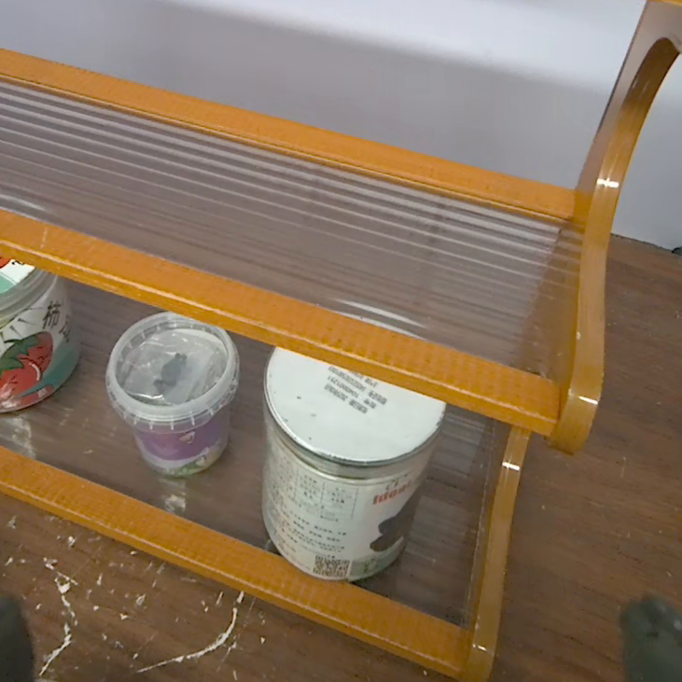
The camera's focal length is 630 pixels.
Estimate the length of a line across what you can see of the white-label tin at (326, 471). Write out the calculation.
Actual size: about 7.5 cm
Edge pixels: (265, 453), (420, 500)
Size in pixels = sqrt((420 - 265)^2 + (500 - 453)^2) = 162 px
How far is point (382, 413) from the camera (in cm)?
27.8
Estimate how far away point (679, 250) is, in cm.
56.6
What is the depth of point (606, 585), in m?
0.35
